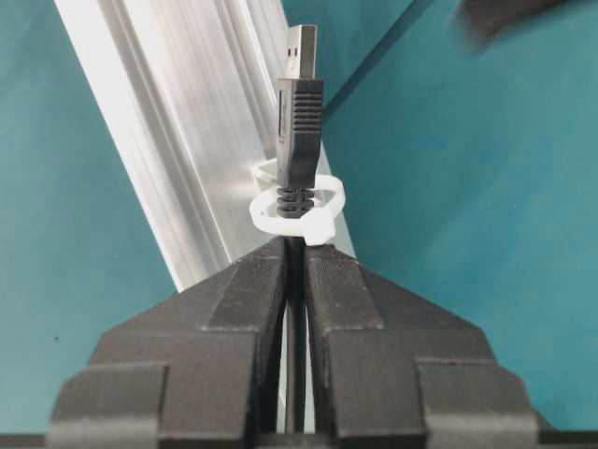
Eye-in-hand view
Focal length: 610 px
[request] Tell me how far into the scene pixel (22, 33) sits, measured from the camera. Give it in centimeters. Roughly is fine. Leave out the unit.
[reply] 18
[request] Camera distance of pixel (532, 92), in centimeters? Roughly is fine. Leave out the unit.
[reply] 23
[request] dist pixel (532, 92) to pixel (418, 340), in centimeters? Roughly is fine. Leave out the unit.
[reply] 18
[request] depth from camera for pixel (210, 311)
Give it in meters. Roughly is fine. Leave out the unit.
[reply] 0.10
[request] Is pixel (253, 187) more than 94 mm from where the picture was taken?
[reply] Yes
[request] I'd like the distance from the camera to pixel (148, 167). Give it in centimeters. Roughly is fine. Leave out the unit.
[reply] 18
